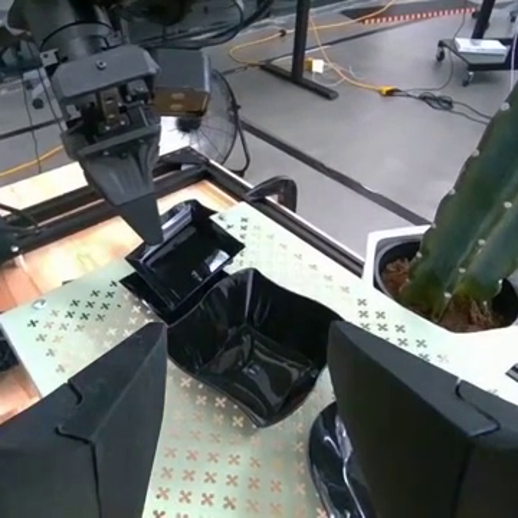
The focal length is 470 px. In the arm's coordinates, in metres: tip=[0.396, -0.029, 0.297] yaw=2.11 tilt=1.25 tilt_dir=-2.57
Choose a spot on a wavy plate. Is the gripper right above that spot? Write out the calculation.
Wavy plate: at (248, 343)
Where the gripper would land: below the image
Gap right in the image ≈ 0.000 m
Gap up in the image ≈ 0.120 m
Image right, in the arm's axes = (cos(yaw), sin(yaw)) = (cos(2.11), sin(2.11)) = (-0.513, 0.858)
Image up, in the arm's axes = (-sin(yaw), cos(yaw)) = (-0.858, -0.513)
Move = gap right × image right + gap up × image up = 0.000 × (-0.513, 0.858) + 0.120 × (-0.858, -0.513) = (-0.103, -0.062) m
Goal = tip + move = (0.396, -0.029) + (-0.103, -0.062) = (0.293, -0.091) m
Length of the move = √((-0.103)² + (-0.062)²) = 0.120 m
Lined up (within 0.02 m)? 0.120 ≥ 0.02, so no
